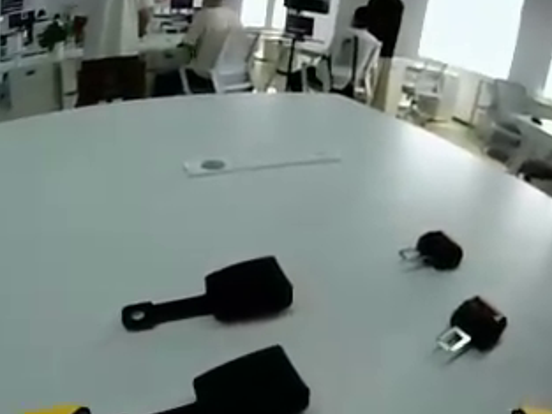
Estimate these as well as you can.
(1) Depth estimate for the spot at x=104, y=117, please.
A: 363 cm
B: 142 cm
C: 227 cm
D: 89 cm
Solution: D: 89 cm
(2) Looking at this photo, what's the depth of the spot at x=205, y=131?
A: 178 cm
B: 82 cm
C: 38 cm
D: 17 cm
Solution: B: 82 cm
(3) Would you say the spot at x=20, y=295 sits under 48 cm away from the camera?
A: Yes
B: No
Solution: A: Yes
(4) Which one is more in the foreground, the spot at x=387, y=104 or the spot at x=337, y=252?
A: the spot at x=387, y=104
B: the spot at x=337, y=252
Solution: B: the spot at x=337, y=252
